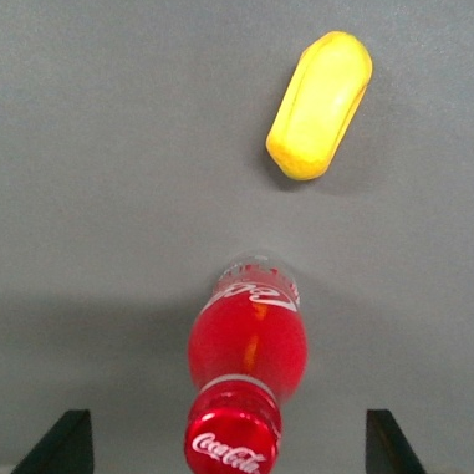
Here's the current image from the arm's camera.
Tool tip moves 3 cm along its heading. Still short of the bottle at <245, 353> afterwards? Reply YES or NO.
NO
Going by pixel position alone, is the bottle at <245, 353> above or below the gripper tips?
above
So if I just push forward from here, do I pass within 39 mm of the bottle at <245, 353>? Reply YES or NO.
YES
